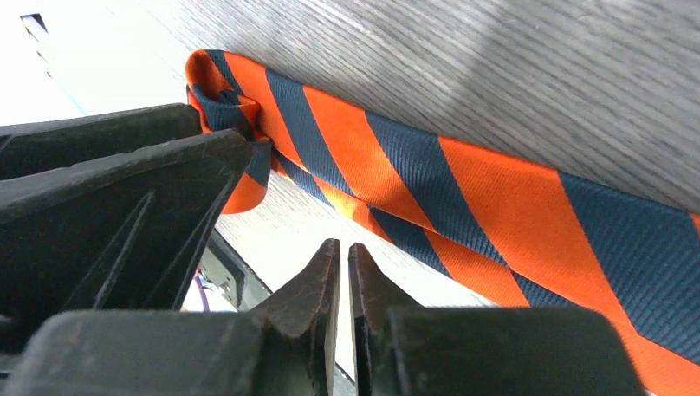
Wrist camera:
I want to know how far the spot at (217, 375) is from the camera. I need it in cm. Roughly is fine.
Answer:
3cm
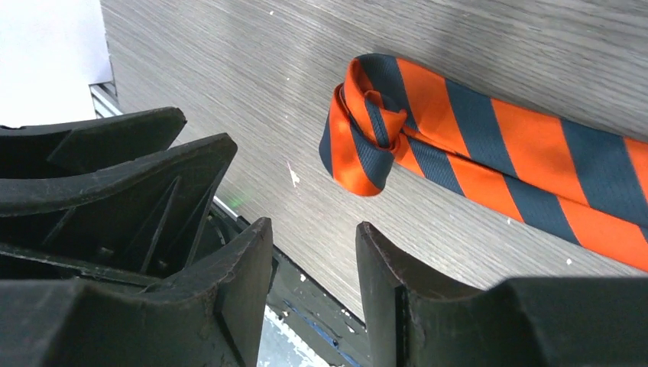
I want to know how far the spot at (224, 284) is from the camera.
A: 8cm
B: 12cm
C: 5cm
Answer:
A: 8cm
